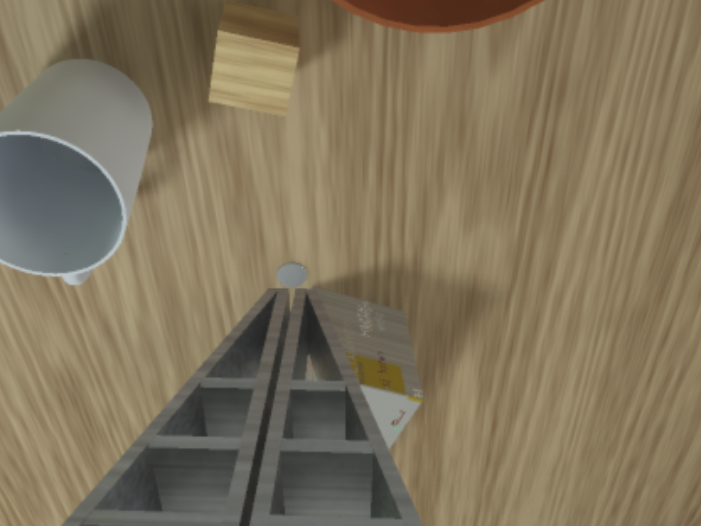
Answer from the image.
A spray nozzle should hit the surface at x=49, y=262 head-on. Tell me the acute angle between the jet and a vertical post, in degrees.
approx. 89°

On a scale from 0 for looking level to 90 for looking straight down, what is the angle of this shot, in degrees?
approx. 53°

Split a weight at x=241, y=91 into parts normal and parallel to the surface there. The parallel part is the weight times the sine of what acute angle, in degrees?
approx. 0°

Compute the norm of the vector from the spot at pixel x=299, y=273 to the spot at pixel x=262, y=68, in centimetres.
approx. 18 cm

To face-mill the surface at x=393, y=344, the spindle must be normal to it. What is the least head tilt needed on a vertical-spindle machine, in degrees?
approx. 90°

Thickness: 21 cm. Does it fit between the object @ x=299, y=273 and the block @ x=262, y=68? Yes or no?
no

